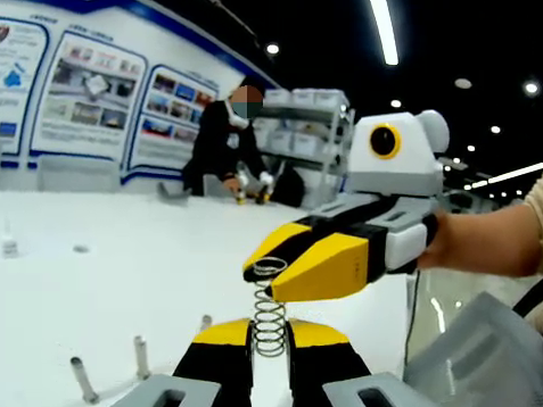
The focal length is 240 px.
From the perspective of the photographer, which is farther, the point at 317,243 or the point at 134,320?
the point at 134,320

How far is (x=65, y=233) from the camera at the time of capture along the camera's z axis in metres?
0.42

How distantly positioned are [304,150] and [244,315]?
7.619ft

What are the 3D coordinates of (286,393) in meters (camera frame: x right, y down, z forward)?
(0.018, 0.212, 0.207)

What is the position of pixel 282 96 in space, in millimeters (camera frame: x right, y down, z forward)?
(138, -1253, 2615)

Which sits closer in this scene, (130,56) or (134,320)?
(134,320)

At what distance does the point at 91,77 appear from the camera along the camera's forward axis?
1414mm

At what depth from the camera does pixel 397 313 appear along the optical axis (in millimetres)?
442

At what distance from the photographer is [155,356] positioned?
21.4 centimetres

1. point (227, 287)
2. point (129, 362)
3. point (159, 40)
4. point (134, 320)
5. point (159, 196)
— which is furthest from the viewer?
point (159, 40)

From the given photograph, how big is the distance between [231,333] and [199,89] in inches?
111.78

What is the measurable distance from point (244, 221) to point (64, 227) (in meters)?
0.72

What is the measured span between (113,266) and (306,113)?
8.464ft

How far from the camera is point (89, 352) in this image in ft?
0.56

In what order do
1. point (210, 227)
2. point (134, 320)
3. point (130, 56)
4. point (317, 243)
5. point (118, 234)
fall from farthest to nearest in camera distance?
1. point (130, 56)
2. point (210, 227)
3. point (118, 234)
4. point (134, 320)
5. point (317, 243)

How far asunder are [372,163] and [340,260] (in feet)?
0.35

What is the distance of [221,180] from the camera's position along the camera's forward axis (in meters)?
1.46

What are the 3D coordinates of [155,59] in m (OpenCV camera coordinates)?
(-1.131, -1.427, 1.869)

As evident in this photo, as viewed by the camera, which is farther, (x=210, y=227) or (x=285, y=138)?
(x=285, y=138)

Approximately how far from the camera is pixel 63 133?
4.491 feet

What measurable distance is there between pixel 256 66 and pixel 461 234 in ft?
11.65

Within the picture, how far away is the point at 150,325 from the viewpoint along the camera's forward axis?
10.40 inches

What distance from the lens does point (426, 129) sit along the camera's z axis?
156 millimetres
